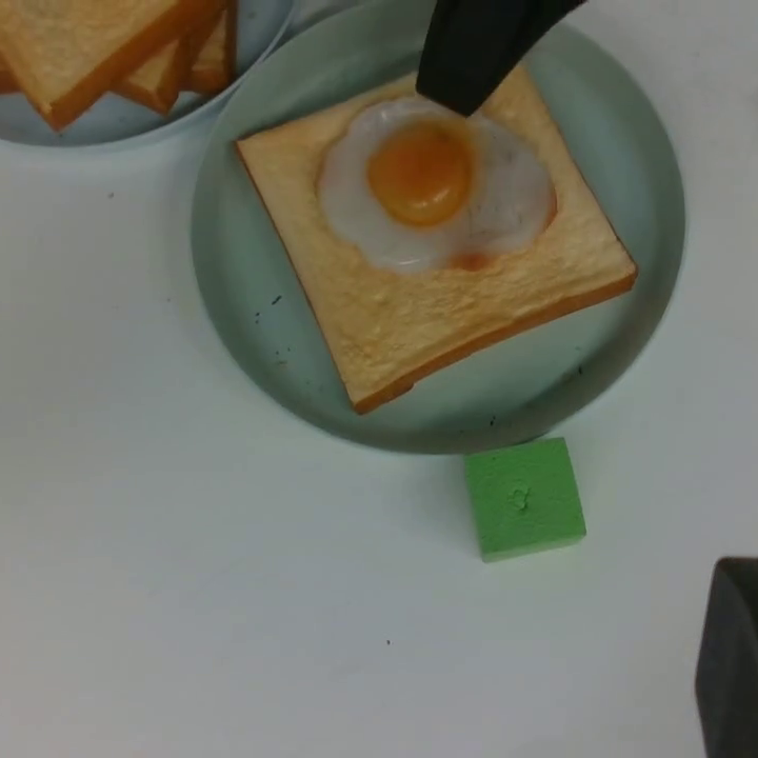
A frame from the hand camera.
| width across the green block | 3.4 cm. |
